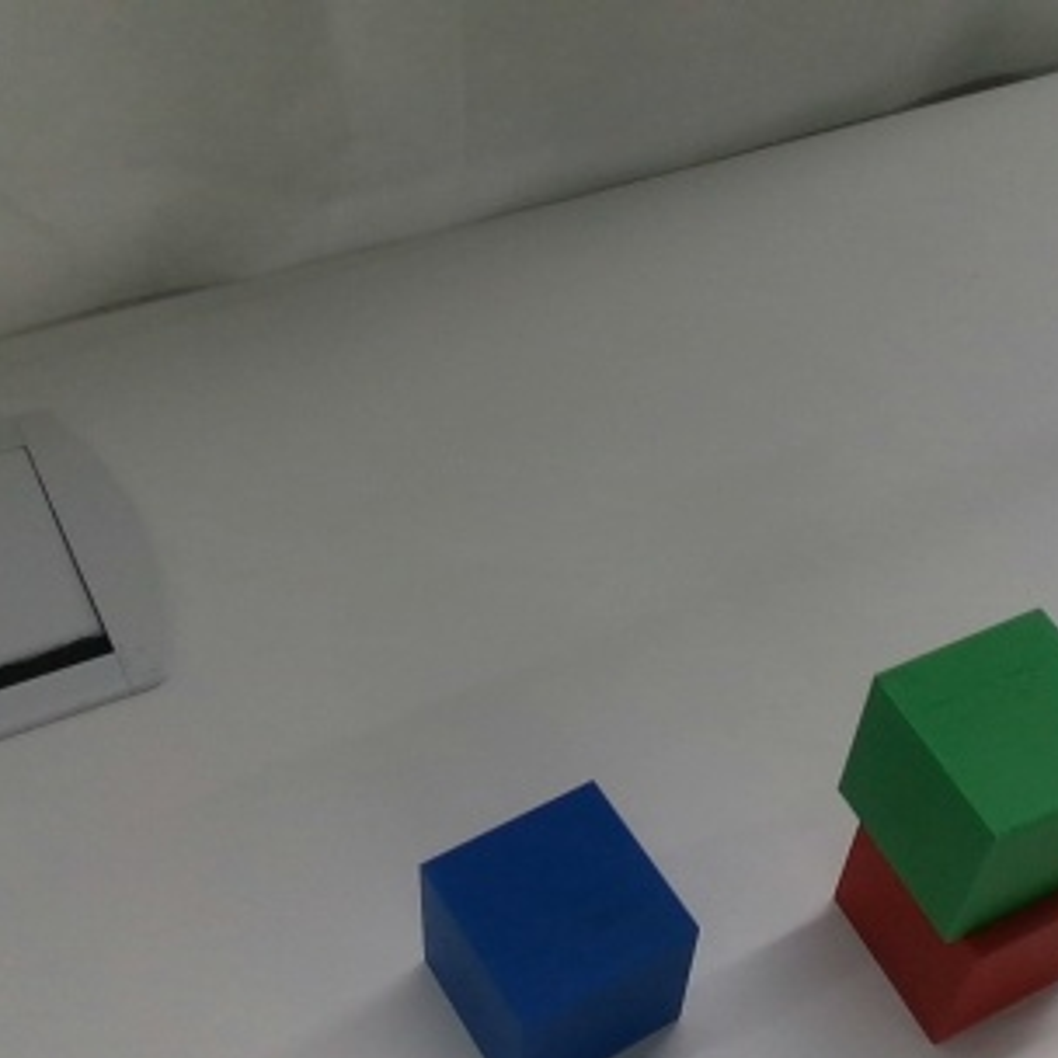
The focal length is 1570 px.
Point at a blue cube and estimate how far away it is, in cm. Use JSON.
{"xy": [558, 941], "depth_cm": 36.1}
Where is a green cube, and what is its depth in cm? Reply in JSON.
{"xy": [1004, 767], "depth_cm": 33.3}
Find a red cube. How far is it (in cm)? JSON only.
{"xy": [983, 941], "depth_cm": 36.5}
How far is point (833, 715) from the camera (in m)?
0.455
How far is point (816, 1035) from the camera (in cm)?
40.3
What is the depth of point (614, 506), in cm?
49.9
